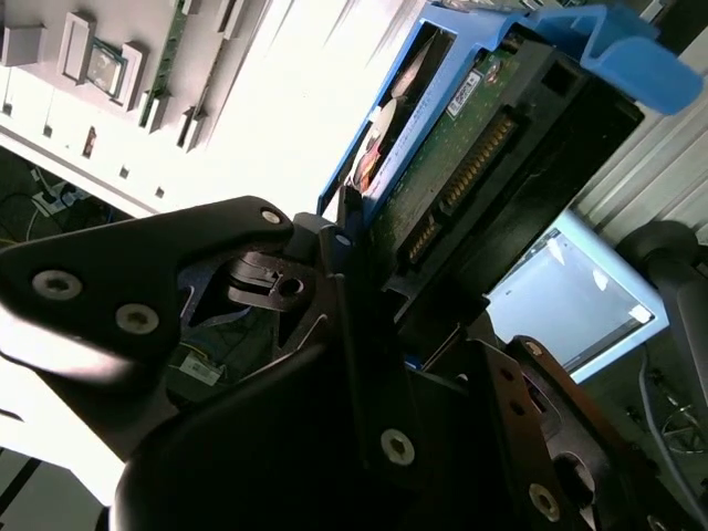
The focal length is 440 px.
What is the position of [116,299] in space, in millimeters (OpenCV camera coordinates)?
(-38, 6, 69)

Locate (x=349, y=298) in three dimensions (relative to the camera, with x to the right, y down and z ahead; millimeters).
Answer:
(-1, 8, 95)

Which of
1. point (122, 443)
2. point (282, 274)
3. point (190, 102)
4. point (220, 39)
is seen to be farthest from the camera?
point (190, 102)

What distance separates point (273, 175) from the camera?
43.9 centimetres

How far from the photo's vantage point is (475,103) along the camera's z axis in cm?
11.0

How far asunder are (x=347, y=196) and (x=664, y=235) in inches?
16.63

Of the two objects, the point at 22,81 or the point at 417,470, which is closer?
the point at 417,470

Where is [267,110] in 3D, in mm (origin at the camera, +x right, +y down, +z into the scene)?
(-79, -143, 406)

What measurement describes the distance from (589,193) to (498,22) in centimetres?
37.4

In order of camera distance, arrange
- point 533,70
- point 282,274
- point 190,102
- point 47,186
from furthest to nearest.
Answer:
point 47,186
point 190,102
point 282,274
point 533,70

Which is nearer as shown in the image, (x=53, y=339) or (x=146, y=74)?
(x=53, y=339)

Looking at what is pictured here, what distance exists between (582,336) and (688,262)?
4.97 inches

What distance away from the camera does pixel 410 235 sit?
0.371ft

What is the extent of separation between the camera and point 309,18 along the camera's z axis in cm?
36.5

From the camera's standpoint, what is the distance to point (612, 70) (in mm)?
79

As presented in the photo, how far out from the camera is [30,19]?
0.372 meters

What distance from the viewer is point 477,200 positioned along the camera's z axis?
102 millimetres

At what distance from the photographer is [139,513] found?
5.1 centimetres

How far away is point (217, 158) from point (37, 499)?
2.689 ft

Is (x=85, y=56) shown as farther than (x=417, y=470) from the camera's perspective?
Yes

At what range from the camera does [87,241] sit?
0.251 feet

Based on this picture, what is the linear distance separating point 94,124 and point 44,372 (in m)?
0.444

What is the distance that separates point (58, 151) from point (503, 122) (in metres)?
0.487
